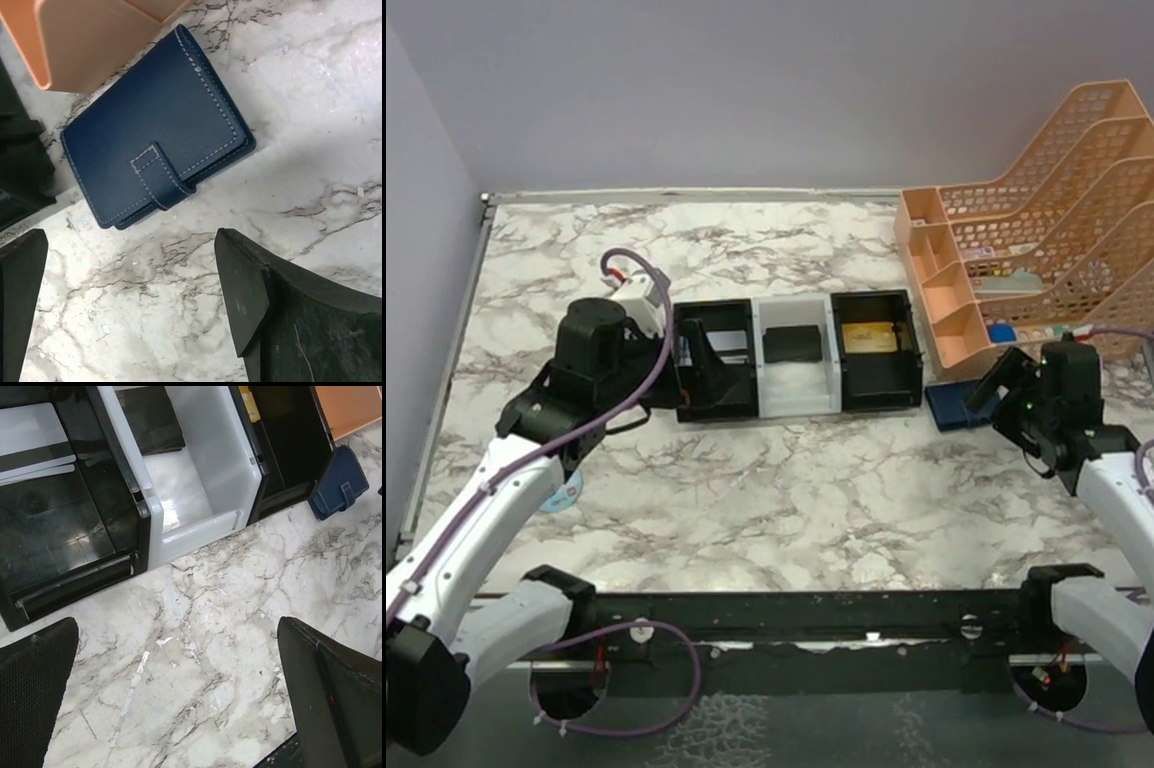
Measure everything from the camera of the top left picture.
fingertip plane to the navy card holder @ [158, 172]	4.7 cm.
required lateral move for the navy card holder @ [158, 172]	Right.
